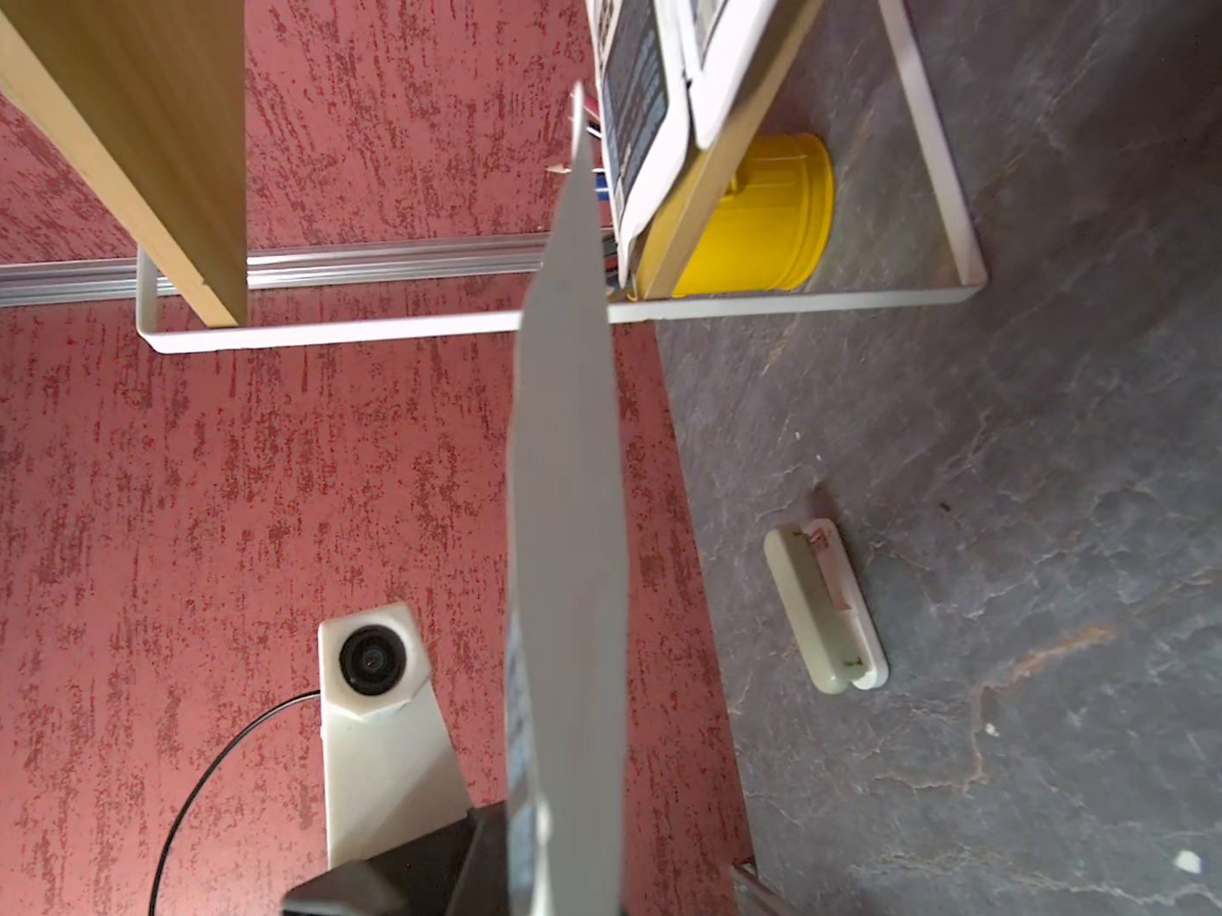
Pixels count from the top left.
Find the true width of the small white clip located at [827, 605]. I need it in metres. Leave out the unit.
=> 0.047
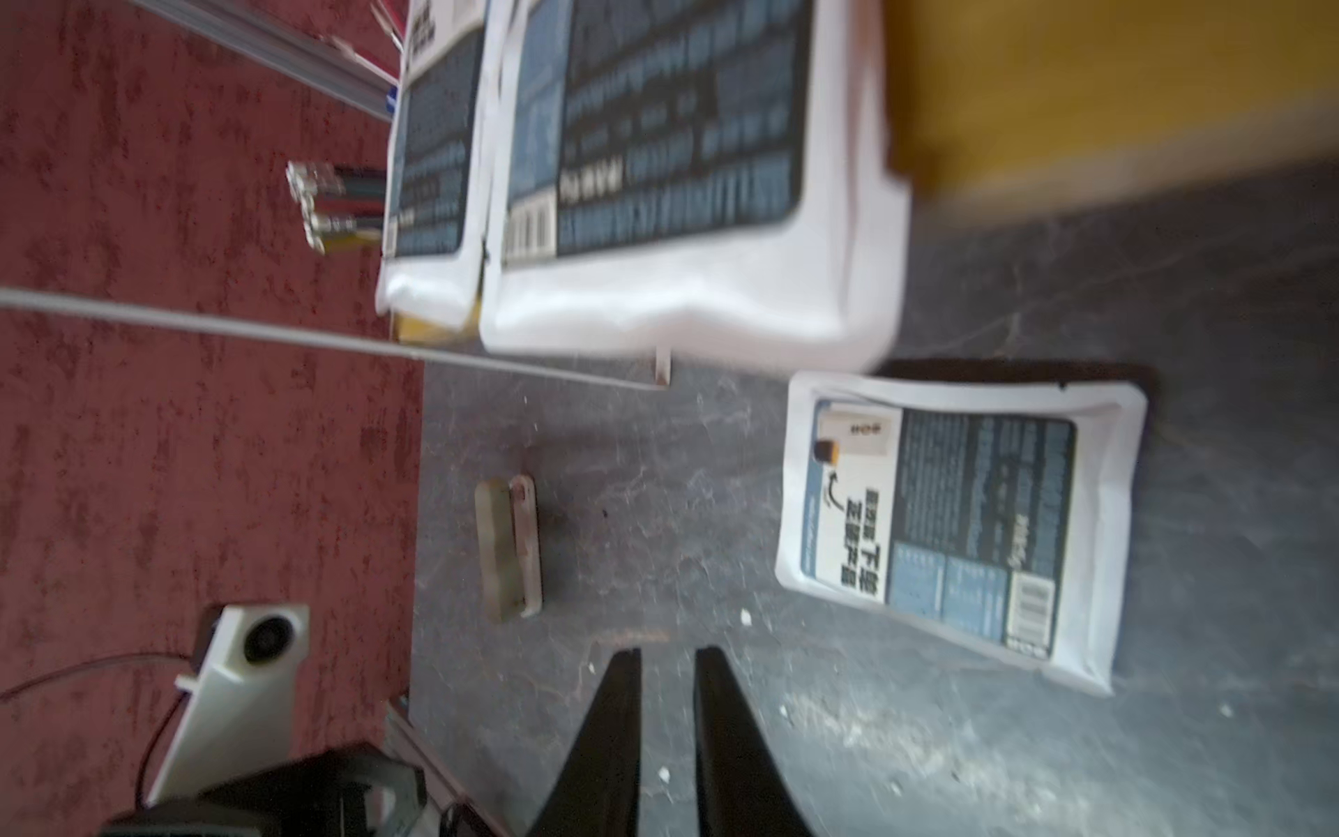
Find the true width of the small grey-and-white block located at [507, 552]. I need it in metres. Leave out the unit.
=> 0.045
